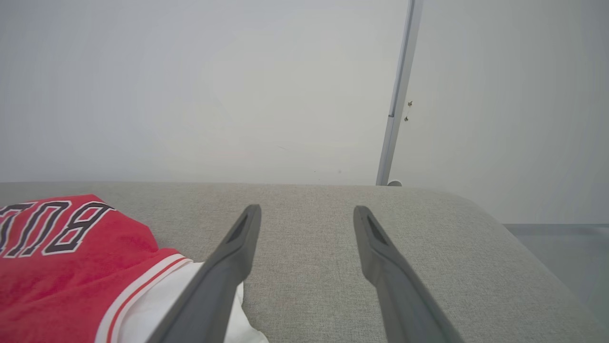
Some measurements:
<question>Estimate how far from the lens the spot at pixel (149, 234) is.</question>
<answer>25.1 cm</answer>
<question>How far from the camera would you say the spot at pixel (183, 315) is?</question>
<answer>6.1 cm</answer>
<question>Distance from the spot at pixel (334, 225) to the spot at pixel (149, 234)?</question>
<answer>22.5 cm</answer>
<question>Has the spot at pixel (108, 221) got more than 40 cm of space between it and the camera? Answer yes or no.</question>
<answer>no</answer>
